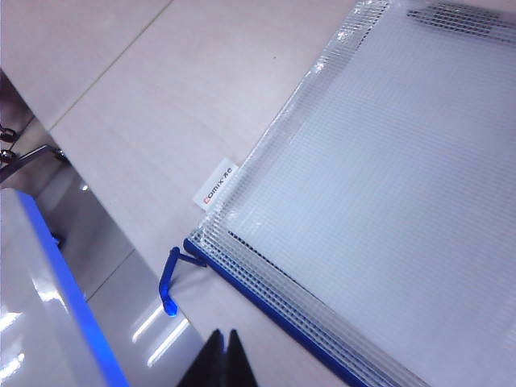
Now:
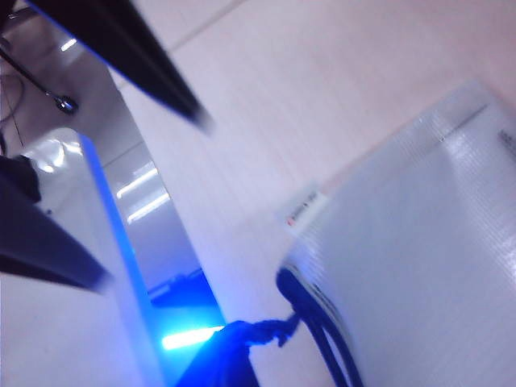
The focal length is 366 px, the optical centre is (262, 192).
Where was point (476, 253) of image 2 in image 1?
[418, 122]
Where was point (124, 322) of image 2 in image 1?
[70, 354]
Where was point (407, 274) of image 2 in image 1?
[356, 172]
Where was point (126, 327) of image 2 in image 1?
[72, 360]
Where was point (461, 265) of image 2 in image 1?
[407, 140]
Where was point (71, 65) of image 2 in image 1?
[55, 205]
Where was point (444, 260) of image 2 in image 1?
[388, 142]
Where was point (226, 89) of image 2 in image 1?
[144, 90]
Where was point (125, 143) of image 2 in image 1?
[115, 260]
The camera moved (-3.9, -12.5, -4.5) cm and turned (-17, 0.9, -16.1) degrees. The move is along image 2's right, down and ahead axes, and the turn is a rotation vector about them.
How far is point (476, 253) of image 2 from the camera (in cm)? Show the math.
In image 1: (418, 122)
Lens distortion: small
Without the rotation = (418, 122) rotated by (17, -0.9, 16.1) degrees = (455, 53)
Parallax in y = 53 - 253 = -200 px
Pixels from centre = 53 - 192 = -139 px
Depth = (focal length * move down - pixels from centre * move ahead) / parallax = (366 * (-12.5) - (-139) * (-4.5)) / (-200) = (-4575 - 625.5) / (-200) = -5200.5 / (-200) = 26.0 cm
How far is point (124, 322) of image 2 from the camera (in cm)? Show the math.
In image 1: (70, 354)
Lens distortion: small
Without the rotation = (70, 354) rotated by (17, -0.9, 16.1) degrees = (54, 183)
Parallax in y = 183 - 322 = -139 px
Pixels from centre = 183 - 192 = -9 px
Depth = (focal length * move down - pixels from centre * move ahead) / parallax = (366 * (-12.5) - (-9) * (-4.5)) / (-139) = (-4575 - 40.5) / (-139) = -4615.5 / (-139) = 33.2 cm
